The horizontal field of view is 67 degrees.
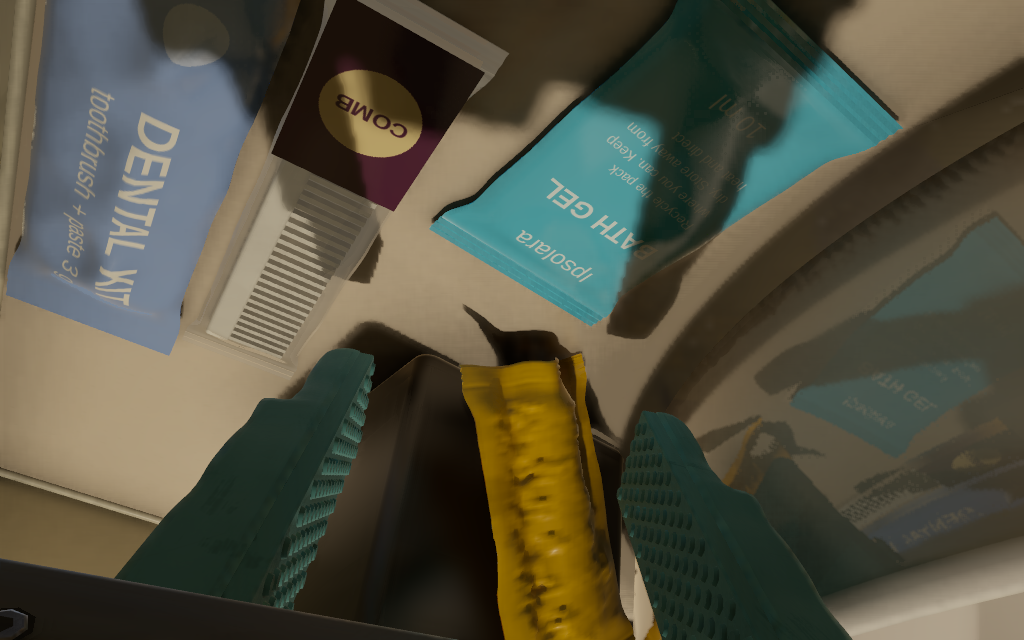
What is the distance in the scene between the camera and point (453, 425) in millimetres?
221

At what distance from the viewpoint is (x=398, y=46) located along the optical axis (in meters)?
0.143

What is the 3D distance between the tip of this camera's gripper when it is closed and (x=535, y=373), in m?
0.030

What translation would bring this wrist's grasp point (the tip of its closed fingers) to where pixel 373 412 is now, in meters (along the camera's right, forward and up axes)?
(-0.039, 0.052, -0.002)

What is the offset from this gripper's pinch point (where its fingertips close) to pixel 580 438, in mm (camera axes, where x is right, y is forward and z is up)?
(22, 36, -8)

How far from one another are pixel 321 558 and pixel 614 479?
94 millimetres

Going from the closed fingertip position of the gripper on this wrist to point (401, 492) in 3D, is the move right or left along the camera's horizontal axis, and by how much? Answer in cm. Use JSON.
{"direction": "left", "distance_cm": 2.5}

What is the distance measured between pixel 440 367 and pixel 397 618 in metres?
0.071

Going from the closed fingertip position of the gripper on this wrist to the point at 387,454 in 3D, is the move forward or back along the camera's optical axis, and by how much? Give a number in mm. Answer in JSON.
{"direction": "forward", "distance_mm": 28}

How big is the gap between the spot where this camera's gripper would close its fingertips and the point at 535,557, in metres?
0.043

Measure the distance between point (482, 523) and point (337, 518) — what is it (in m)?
0.042

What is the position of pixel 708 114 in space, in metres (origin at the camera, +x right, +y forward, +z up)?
(0.037, 0.148, 0.039)

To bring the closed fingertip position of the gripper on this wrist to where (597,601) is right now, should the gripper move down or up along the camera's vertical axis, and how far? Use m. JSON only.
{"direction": "down", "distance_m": 0.050}

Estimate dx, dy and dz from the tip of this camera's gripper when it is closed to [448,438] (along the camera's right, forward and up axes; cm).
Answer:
(-1.5, 3.4, -0.7)

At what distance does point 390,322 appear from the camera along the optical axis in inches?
8.67

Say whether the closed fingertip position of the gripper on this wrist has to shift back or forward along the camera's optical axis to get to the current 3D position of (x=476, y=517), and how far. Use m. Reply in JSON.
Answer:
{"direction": "forward", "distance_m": 0.027}

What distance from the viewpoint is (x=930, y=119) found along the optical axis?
149 mm

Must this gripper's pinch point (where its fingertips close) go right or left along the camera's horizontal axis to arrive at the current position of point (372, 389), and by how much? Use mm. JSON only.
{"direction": "left", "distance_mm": 42}

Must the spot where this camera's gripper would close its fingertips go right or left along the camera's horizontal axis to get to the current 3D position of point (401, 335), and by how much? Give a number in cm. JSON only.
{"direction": "left", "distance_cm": 2.9}

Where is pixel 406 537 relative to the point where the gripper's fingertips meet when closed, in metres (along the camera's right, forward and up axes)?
(-0.023, 0.011, -0.029)
